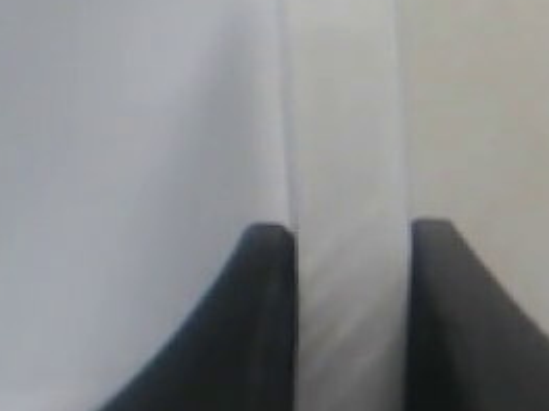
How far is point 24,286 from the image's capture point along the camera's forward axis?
328 millimetres

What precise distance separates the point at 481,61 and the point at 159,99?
0.343 ft

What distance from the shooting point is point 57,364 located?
13.03 inches

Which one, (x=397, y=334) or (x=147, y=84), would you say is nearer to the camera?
(x=397, y=334)

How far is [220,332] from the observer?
0.09 m

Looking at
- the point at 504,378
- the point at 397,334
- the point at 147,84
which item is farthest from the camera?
the point at 147,84

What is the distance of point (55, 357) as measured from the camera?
331mm

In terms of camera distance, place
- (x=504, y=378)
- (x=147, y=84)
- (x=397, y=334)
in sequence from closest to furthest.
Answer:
(x=504, y=378) → (x=397, y=334) → (x=147, y=84)

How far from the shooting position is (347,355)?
0.364 feet

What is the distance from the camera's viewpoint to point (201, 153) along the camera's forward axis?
327mm

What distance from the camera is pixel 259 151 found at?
1.074 feet

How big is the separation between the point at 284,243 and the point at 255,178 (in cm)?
21.9

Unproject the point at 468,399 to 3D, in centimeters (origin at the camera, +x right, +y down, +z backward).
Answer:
(1.5, 1.5, -8.0)

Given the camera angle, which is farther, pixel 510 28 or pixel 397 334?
pixel 510 28

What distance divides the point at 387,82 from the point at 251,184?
219mm

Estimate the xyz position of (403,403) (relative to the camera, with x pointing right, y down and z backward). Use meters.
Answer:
(0.014, 0.021, -0.111)

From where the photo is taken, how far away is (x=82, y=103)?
0.32m

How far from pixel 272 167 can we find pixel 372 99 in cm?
21.8

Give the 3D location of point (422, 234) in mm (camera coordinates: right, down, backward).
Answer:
(16, 3, -111)

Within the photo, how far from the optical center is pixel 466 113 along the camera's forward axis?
33.1 cm

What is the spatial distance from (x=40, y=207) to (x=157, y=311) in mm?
48
